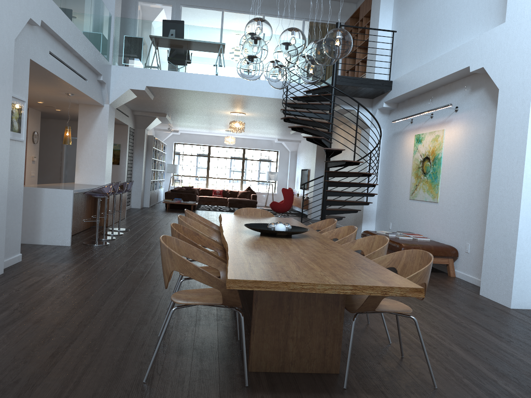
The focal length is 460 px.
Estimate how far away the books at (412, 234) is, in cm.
776.7
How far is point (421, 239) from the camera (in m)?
7.42
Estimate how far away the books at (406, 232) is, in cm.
808.6
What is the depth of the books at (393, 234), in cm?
768.7
